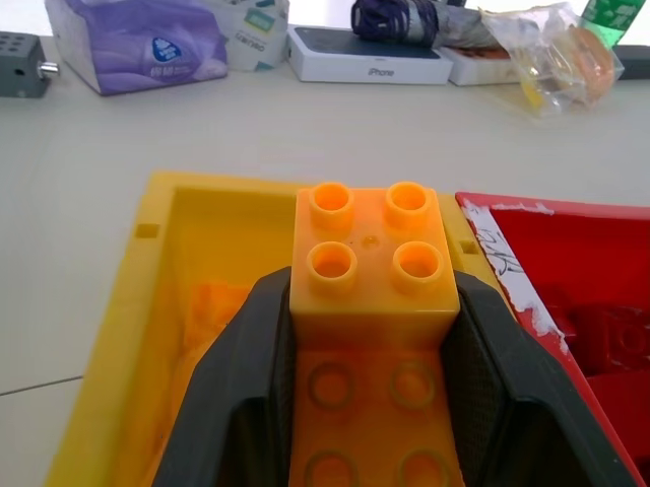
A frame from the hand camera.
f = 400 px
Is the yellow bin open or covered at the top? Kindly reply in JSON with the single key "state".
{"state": "open"}
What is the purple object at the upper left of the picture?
It is a soft plastic package.
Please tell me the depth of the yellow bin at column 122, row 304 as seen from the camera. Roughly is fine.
About 4 inches
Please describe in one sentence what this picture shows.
A dark gripper holds an orange toy block above a yellow bin, with a red bin to the right and various items, including a white iPhone box and plastic packages, along the back of a pale surface.
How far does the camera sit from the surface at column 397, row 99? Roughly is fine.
About 17 inches
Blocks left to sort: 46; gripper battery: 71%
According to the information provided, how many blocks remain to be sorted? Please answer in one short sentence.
There are 46 blocks left to sort.
